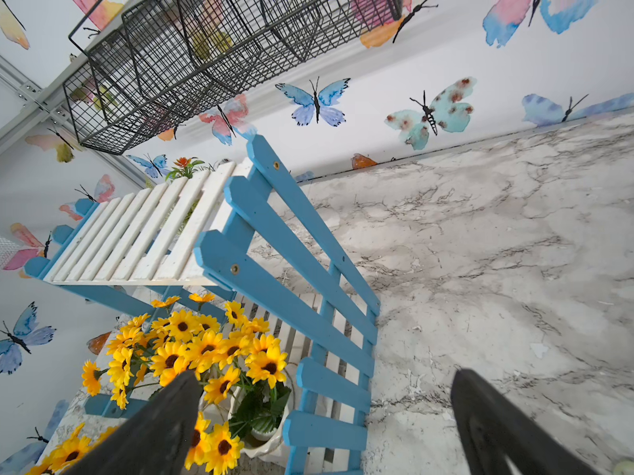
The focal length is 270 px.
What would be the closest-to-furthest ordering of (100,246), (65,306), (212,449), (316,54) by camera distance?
1. (212,449)
2. (100,246)
3. (316,54)
4. (65,306)

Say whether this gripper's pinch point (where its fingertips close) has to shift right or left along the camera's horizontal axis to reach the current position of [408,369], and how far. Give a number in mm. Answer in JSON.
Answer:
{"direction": "right", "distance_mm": 114}

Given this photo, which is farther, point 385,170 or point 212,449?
point 385,170

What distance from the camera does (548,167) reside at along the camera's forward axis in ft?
1.256

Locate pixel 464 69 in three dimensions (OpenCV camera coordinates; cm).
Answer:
(23.0, -24.4, 41.0)

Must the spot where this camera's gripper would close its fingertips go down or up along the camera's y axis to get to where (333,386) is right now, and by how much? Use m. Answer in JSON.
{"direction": "down", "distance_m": 0.081}

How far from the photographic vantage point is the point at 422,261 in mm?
398

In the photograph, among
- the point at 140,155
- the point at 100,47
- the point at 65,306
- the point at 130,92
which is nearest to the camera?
the point at 100,47

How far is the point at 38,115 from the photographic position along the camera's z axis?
0.628 metres

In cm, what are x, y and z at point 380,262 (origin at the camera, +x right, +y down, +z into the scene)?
(10.3, 3.7, 43.1)

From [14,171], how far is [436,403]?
0.947 m

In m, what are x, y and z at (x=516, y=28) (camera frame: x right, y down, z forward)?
(0.271, -0.266, 0.357)

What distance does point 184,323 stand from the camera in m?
0.326

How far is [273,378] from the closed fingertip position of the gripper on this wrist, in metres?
0.128

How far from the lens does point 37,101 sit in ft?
2.035

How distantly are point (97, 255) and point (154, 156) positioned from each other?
614 mm

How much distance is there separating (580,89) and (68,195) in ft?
3.590

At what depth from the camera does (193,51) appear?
48.0 centimetres

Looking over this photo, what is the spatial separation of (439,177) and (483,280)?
7.51 inches

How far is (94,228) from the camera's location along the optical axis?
0.296m

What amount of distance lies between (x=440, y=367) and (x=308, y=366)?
189 mm

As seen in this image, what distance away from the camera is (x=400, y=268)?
16.09 inches

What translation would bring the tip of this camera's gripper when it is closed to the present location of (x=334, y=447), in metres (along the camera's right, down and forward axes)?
(0.015, 0.129, 0.149)

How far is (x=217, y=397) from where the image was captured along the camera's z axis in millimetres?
253

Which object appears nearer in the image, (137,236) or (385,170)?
(137,236)

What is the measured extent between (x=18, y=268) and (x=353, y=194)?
775 mm

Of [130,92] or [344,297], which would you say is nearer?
[344,297]
